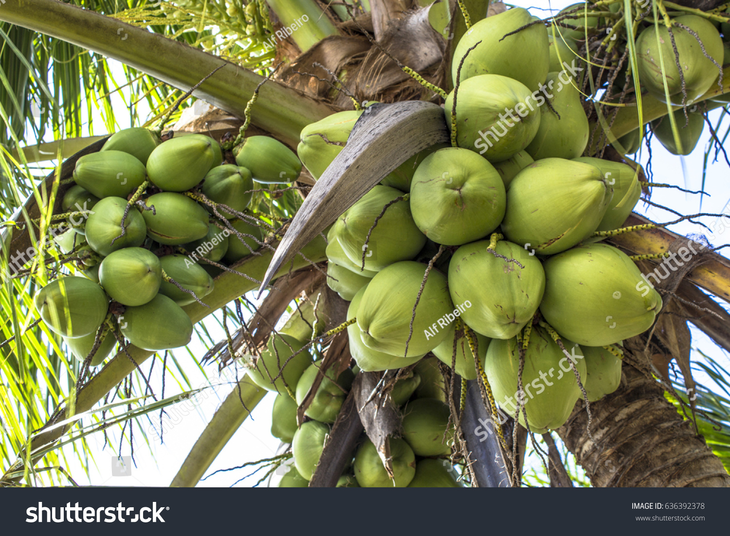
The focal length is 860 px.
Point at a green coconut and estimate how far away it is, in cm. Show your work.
Position in the image: (597, 296)
Edges: (546, 280), (655, 315)
Span in pixels = sqrt((655 - 546)**2 + (315 - 280)**2) = 114 px
True span ~ 22.4 cm
Distance from the camera = focal length * true span / span in pixels = 860 * 22.4 / 114 = 169.0 cm
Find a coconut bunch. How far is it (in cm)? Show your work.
Position in the image: (496, 232)
Edges: (499, 401), (501, 13)
Span in pixels = sqrt((501 - 499)**2 + (401 - 13)**2) = 388 px
True span ~ 78.7 cm
Distance from the camera = focal length * true span / span in pixels = 860 * 78.7 / 388 = 174.4 cm
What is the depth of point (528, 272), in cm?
166.0
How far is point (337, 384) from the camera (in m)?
2.459
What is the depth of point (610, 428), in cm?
219.2
